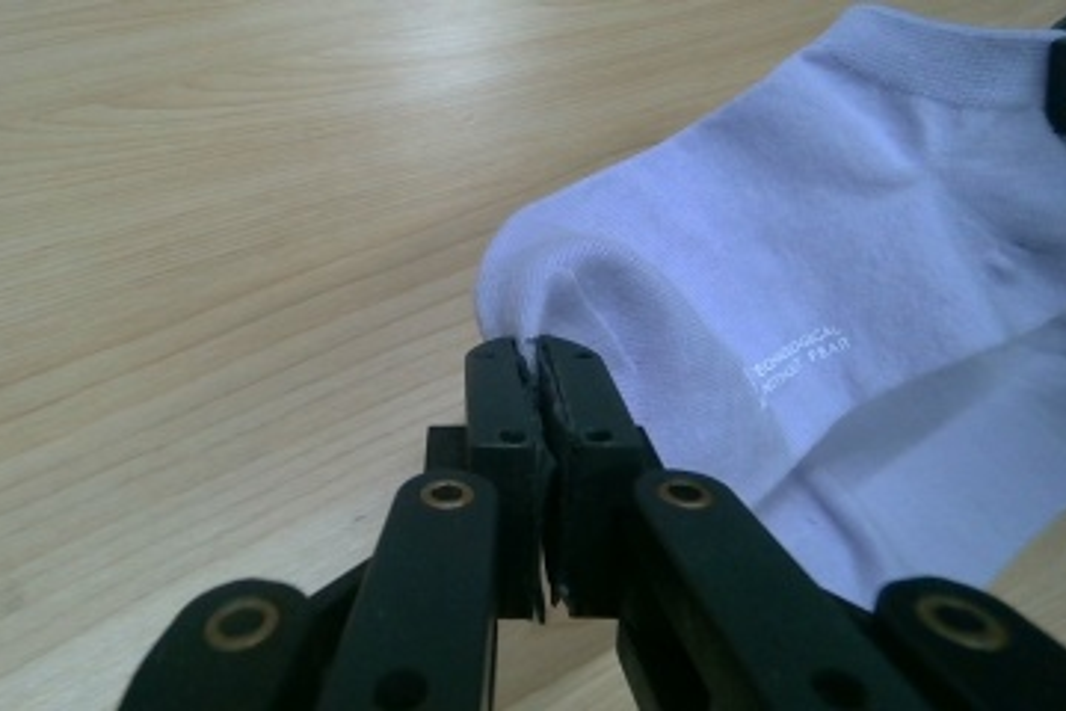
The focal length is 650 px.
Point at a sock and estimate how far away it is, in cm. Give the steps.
Location: (830, 244)
Edges: (725, 107), (894, 385)
Span in the image = sqrt((894 - 725)^2 + (385 - 107)^2) = 325 px
Real span: about 8.3 cm
Depth = focal length * real span / span in the image = 650 * 8.3 / 325 = 16.6 cm
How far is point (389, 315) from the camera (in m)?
0.213
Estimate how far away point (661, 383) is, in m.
0.118
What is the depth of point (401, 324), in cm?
21.2
